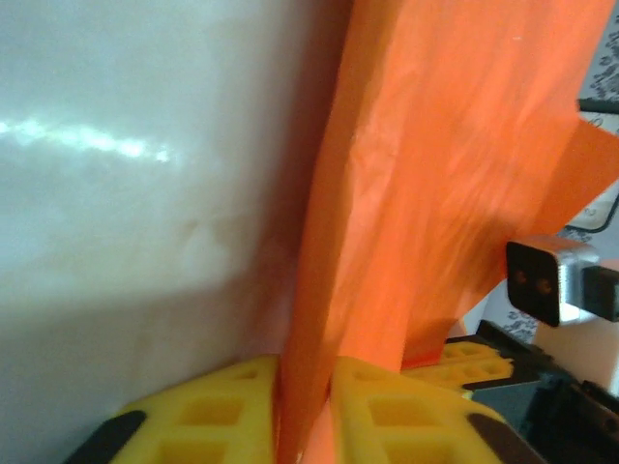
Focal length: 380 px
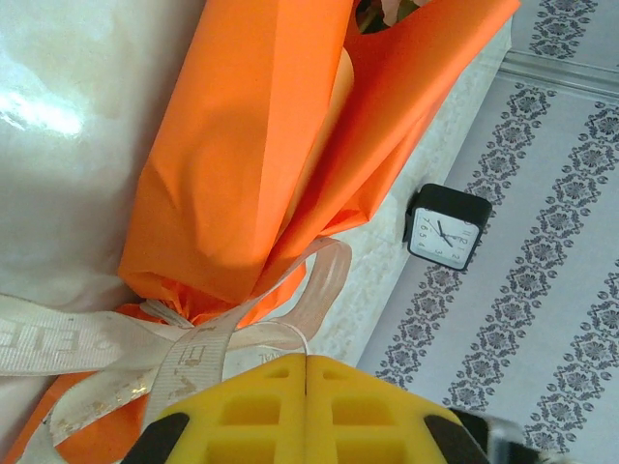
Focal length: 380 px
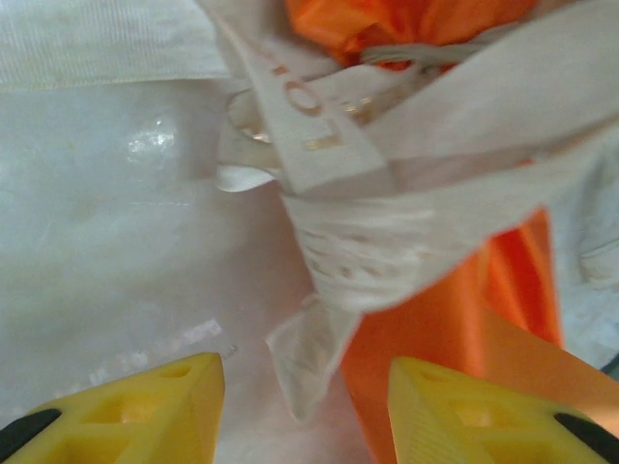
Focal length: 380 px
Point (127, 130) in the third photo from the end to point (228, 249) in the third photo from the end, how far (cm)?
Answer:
3.0
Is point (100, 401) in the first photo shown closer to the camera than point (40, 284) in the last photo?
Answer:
yes
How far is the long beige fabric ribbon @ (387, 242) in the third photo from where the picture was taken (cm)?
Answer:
7.1
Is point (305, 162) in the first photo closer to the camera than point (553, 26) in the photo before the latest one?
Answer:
yes
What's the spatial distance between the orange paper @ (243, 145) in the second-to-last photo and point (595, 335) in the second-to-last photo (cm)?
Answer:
74.9
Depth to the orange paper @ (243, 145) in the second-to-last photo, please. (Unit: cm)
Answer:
12.3
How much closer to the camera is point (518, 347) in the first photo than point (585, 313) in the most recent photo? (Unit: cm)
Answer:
5.9
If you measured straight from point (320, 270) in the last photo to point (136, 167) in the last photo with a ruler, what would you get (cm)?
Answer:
6.2
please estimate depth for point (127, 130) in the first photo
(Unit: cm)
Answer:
5.1
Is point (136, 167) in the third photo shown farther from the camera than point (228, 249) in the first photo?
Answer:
yes
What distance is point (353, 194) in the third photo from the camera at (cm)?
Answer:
7.8
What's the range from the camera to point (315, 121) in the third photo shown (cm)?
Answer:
7.9
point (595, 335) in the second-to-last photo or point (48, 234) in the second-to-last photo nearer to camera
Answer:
point (48, 234) in the second-to-last photo
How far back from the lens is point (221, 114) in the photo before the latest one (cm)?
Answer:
12.1
